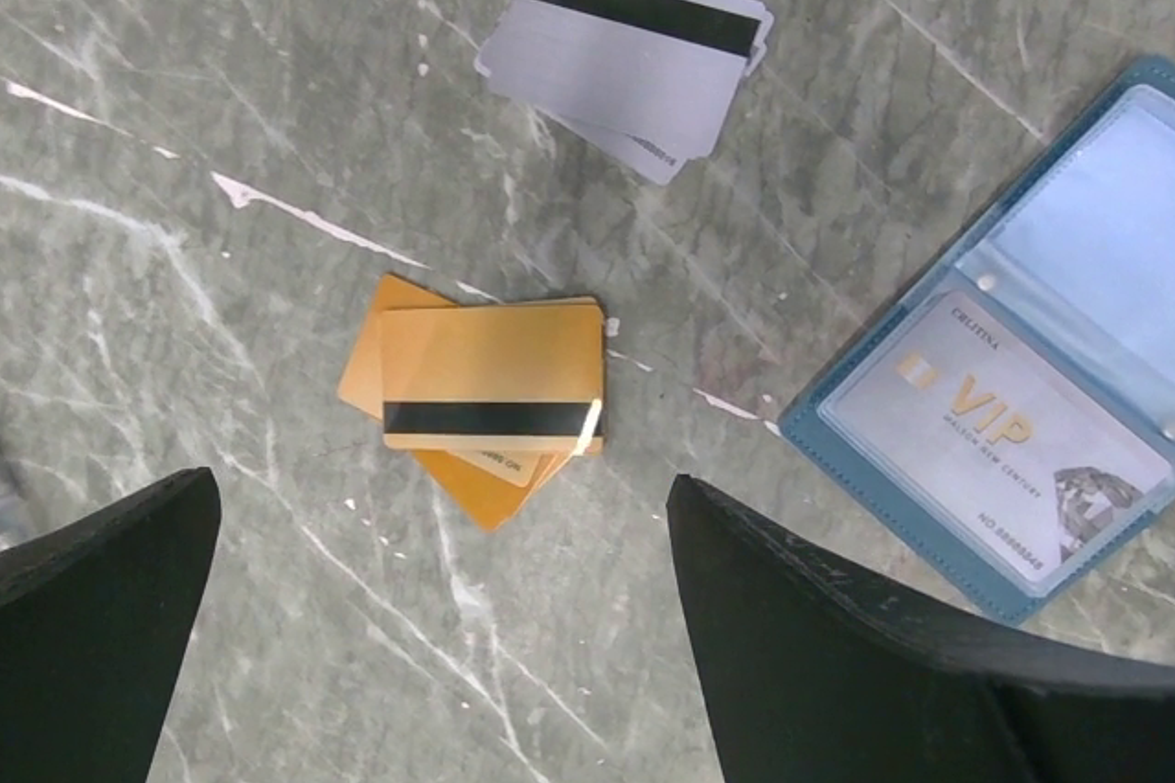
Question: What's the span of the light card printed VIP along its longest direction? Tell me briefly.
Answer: End to end, the light card printed VIP spans about 8.9 cm.

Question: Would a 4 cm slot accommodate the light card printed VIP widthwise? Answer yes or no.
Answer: No

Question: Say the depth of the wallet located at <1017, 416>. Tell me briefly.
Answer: The distance between the lens and the wallet located at <1017, 416> is 25.4 cm.

